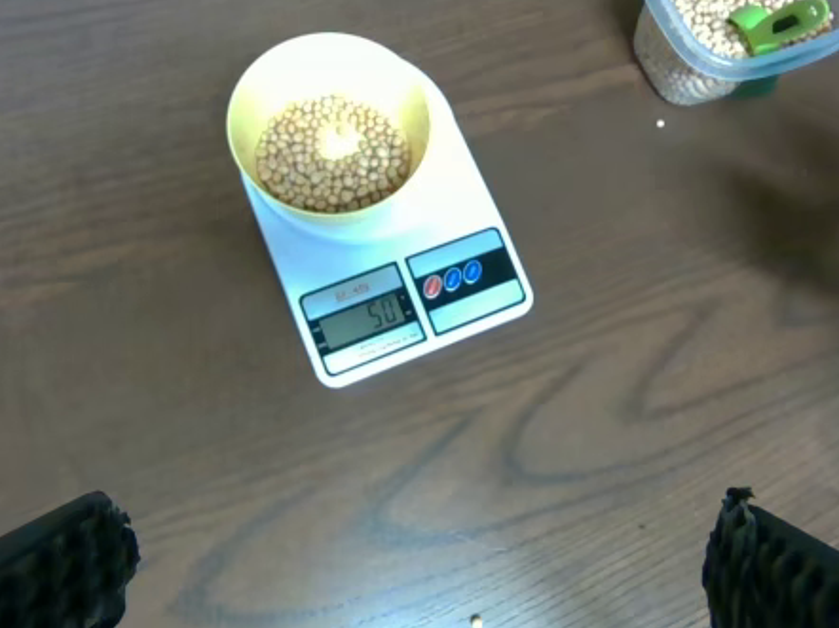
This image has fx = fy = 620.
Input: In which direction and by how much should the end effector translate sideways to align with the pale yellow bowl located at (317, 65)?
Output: For the fingers to line up with the pale yellow bowl, the hand should shift 68 mm to the left.
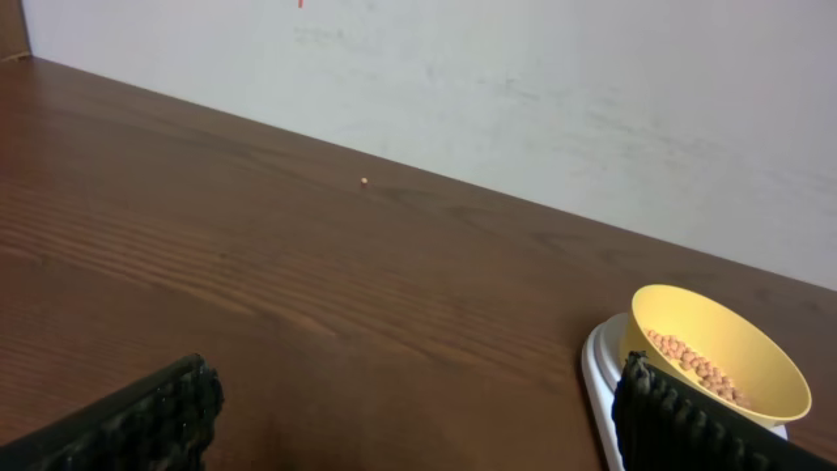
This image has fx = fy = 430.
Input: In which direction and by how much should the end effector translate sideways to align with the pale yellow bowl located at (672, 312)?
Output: For the fingers to line up with the pale yellow bowl, the hand should shift 205 mm to the right.
